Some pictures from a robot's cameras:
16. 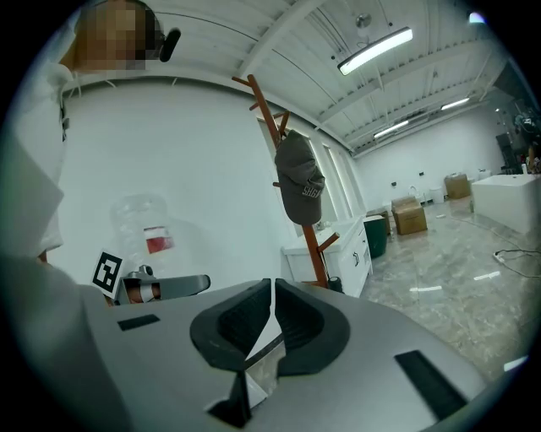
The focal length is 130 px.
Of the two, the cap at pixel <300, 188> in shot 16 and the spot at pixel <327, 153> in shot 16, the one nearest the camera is the cap at pixel <300, 188> in shot 16.
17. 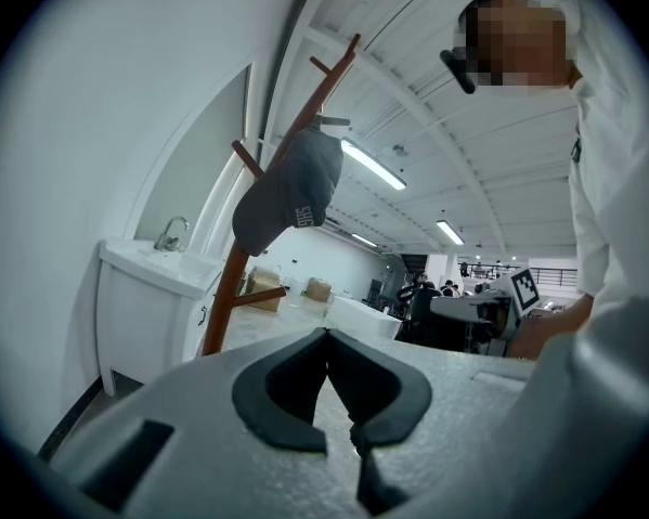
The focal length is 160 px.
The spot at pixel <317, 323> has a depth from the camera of 326.9 cm.
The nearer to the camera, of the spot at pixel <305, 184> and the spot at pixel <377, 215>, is the spot at pixel <305, 184>.
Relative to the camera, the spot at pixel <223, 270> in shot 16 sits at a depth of 77.2 cm.
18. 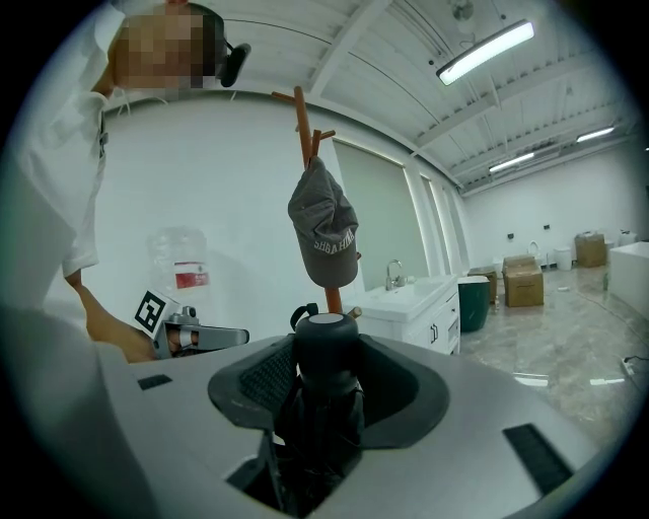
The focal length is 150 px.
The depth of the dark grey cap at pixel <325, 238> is 24.2 cm.
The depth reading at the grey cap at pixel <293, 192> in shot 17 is 22.4 cm.
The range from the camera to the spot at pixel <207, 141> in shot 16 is 90.6 cm.
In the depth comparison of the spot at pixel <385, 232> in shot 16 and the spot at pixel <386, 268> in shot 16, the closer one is the spot at pixel <386, 268> in shot 16.
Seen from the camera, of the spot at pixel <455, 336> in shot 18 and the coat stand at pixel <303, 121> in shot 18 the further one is the spot at pixel <455, 336> in shot 18.
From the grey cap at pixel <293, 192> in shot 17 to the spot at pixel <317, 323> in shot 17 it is 336.0 cm.
